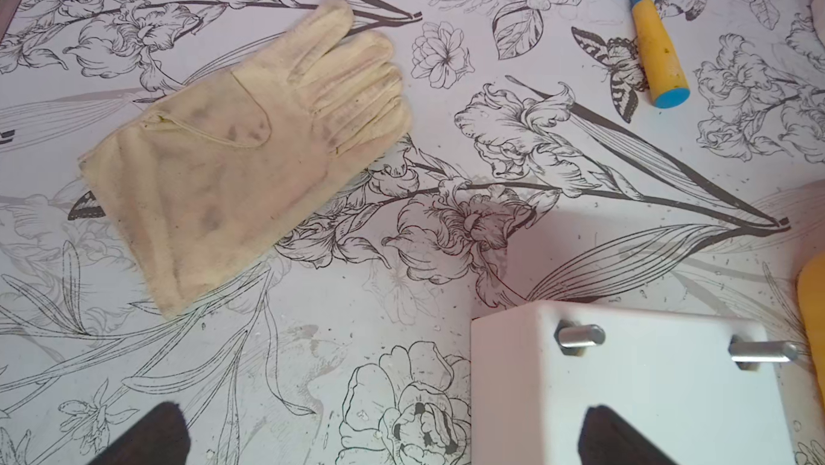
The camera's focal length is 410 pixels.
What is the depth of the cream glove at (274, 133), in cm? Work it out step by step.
Real size ≈ 23.6 cm
Edges: (122, 239), (394, 52)
Size in the image = √((394 − 122)² + (239 − 52)²) = 330 px
Depth = focal length × real size ÷ size in the image = 410 × 23.6 ÷ 330 = 29.3 cm
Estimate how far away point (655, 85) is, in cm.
34.1
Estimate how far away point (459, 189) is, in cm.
31.3
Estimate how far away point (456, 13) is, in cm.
36.9
